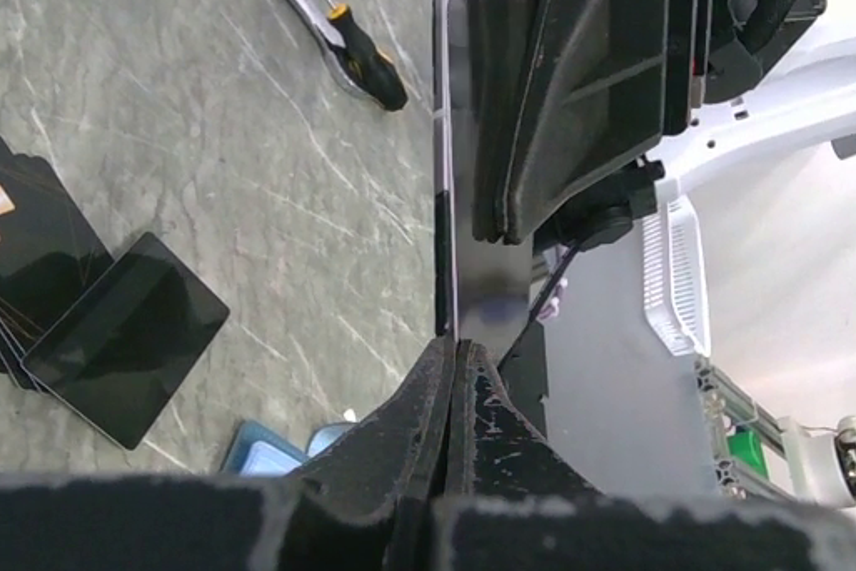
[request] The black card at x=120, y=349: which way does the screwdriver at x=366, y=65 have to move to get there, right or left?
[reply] left
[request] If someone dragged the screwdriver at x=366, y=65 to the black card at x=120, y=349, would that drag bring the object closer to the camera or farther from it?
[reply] closer
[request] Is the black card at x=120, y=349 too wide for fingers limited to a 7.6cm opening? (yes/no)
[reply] no
